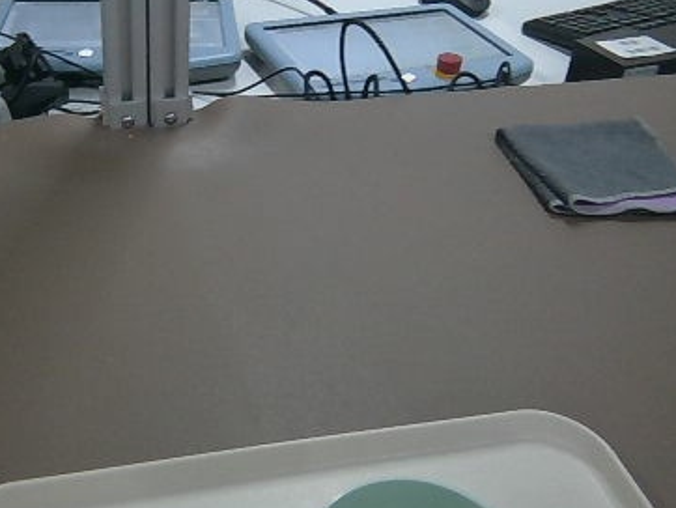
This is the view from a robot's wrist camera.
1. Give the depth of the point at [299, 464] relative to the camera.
Roughly 40.5 cm.
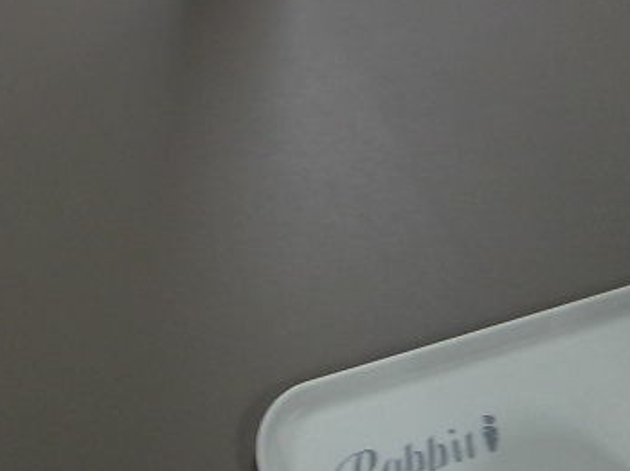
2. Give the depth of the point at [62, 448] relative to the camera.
Roughly 39.1 cm.
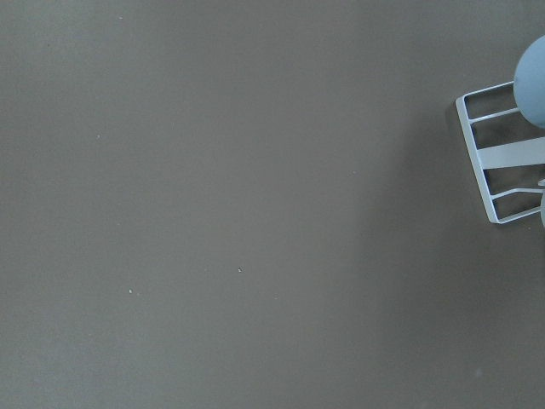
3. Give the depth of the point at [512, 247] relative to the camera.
Roughly 40.1 cm.
